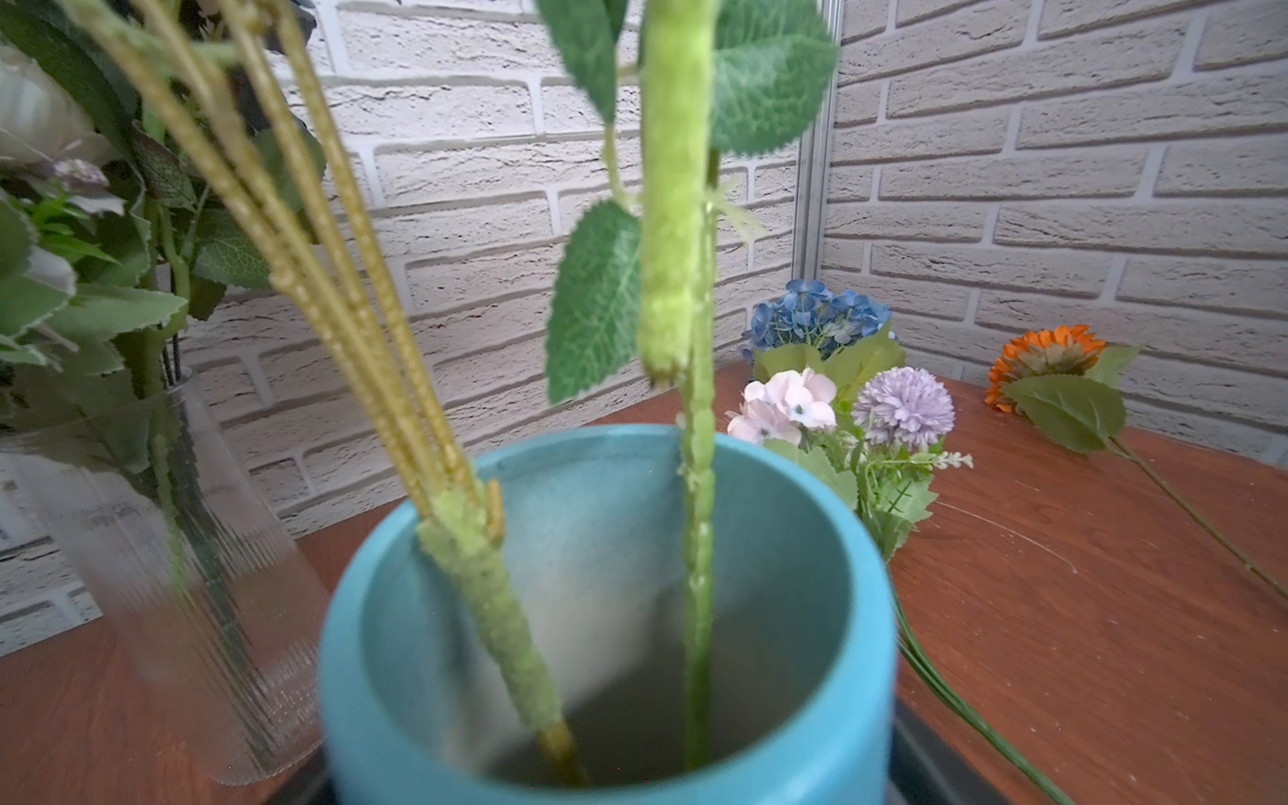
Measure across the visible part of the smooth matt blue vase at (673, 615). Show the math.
Physical size ~ 7.7 cm
Edges: (328, 615), (892, 615)
Size in pixels = 892 - 328 = 564 px
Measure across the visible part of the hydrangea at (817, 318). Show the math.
Physical size ~ 16.2 cm
Edges: (751, 322), (890, 314)
Size in pixels = sqrt((890 - 751)**2 + (322 - 314)**2) = 139 px
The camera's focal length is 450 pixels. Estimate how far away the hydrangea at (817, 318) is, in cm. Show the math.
Distance = focal length * physical size / size in pixels = 450 * 16.2 / 139 = 52.4 cm
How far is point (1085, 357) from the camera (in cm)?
46.0
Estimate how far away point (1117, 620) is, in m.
0.285
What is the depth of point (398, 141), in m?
0.401
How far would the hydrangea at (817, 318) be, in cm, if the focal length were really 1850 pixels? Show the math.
Distance = focal length * physical size / size in pixels = 1850 * 16.2 / 139 = 215.6 cm
